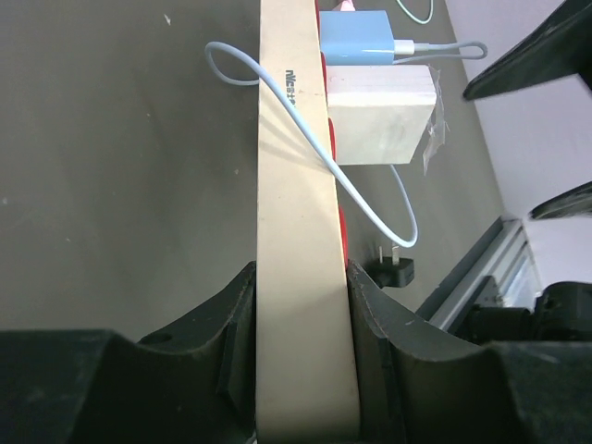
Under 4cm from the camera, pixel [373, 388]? No.
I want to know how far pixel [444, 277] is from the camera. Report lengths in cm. 43.5cm, roughly.
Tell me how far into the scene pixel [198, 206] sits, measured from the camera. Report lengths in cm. 22.8cm.
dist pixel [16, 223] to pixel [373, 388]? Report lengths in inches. They're about 6.8in apart.
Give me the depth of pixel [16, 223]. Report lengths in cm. Estimated at 16.4cm.
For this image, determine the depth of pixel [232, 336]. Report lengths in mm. Roughly 83mm from the viewpoint.
